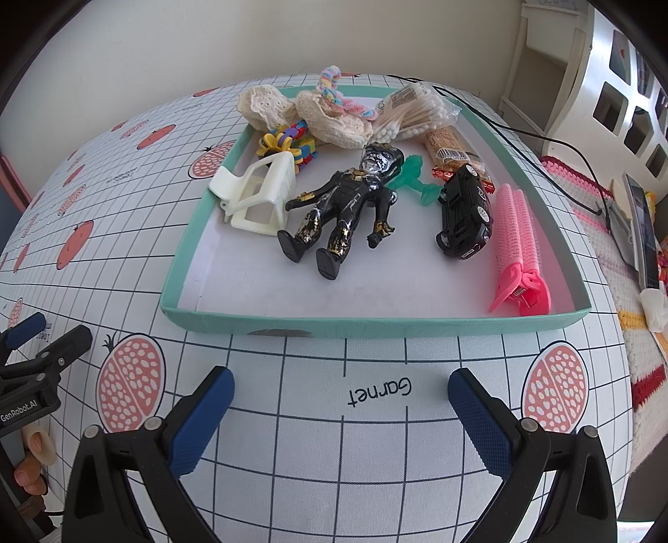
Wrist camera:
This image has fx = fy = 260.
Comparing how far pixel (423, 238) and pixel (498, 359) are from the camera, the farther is pixel (423, 238).
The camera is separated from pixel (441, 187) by 14.8 cm.
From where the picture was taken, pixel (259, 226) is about 14.5 cm away.
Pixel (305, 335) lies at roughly 11.1 cm from the camera.
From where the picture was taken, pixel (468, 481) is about 7.9 cm away.
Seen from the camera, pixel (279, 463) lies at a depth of 8.9 cm.
